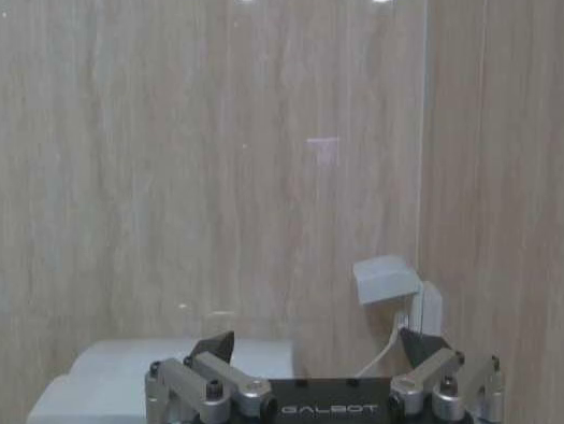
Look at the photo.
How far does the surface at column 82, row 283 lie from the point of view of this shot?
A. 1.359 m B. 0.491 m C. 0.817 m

C

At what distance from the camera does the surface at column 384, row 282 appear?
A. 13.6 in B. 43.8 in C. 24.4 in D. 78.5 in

C

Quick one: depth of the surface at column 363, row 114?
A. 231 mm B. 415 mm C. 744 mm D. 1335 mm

C

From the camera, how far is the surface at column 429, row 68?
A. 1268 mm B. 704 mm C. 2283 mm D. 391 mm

B

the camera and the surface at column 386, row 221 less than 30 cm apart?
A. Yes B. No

B

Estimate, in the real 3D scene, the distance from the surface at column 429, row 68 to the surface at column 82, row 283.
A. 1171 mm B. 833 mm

B

